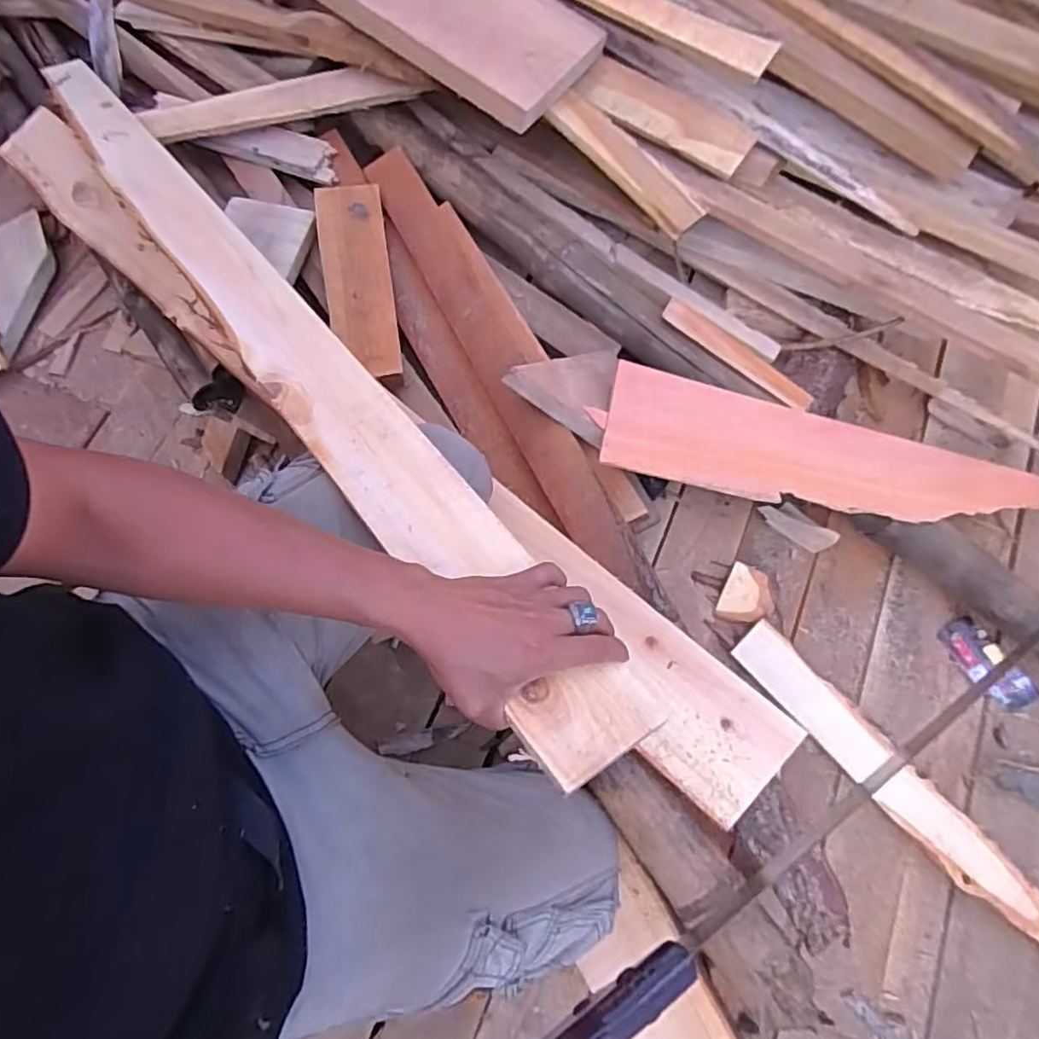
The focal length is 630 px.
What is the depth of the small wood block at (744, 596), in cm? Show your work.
Edges: (743, 562), (743, 623)
Actual size ~ 7.5 cm
Apparent size = 623 - 562 = 61 px
Depth = focal length * actual size / apparent size = 630 * 7.5 / 61 = 77.5 cm
